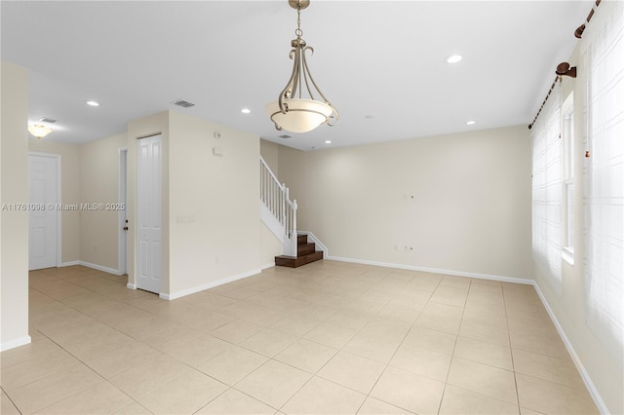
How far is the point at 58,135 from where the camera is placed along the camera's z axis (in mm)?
5812

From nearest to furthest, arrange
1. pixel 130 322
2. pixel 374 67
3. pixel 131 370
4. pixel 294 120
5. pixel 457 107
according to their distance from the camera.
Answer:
pixel 294 120 → pixel 131 370 → pixel 374 67 → pixel 130 322 → pixel 457 107

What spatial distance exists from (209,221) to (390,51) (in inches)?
146

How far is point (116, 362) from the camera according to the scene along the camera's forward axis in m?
2.55

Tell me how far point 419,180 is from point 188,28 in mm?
5062

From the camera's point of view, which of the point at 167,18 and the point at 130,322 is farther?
the point at 130,322

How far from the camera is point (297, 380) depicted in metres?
2.30

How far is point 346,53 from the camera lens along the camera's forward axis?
2.60 meters

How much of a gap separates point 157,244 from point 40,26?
9.76 feet

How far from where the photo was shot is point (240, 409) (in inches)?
77.3

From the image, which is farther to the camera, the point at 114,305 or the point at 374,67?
the point at 114,305

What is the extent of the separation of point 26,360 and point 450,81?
5078 millimetres

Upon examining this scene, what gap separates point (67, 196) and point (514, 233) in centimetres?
943

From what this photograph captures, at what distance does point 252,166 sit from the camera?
5652 mm

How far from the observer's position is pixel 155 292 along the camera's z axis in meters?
4.46

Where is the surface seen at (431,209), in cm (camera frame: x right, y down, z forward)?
(249, 5, 589)

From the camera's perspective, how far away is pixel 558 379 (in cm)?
231

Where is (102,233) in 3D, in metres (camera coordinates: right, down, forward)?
(-4.51, 0.56, 6.09)

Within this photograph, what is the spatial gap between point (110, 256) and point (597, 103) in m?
7.52

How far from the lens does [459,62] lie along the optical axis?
2770mm

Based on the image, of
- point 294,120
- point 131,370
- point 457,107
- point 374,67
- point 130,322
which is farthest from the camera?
point 457,107

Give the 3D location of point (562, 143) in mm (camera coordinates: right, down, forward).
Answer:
(2623, -670, 2967)

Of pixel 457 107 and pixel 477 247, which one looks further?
pixel 477 247
